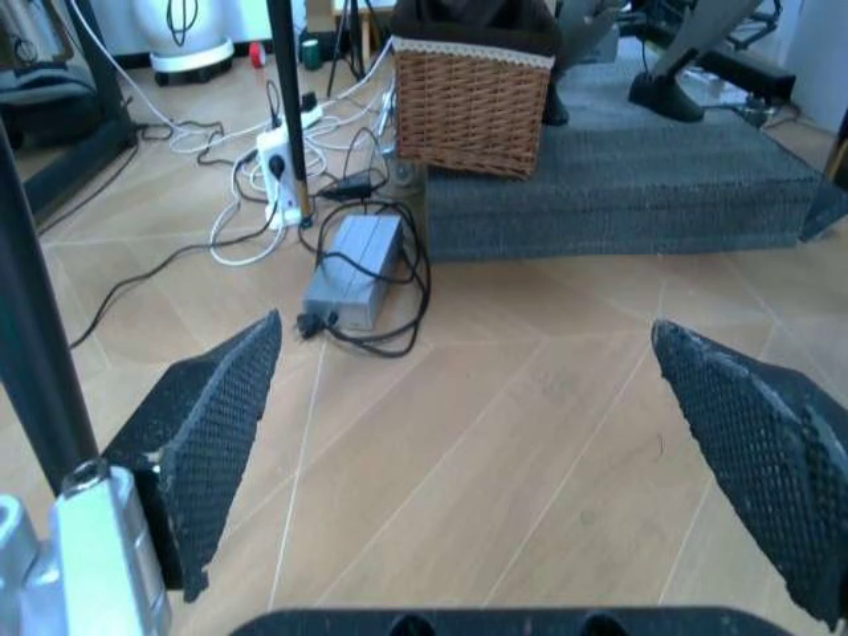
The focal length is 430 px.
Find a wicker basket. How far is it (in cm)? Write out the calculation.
Position in the image: (469, 100)
Edge pixels: (397, 99), (540, 117)
Span in the image = √((540 - 397)² + (117 - 99)²) = 144 px
Actual span ≈ 28.1 cm
Depth = focal length · actual span / span in the image = 430 · 28.1 / 144 = 83.9 cm
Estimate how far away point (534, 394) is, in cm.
67.0
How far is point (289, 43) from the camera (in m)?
0.843
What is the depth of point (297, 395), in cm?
70.2
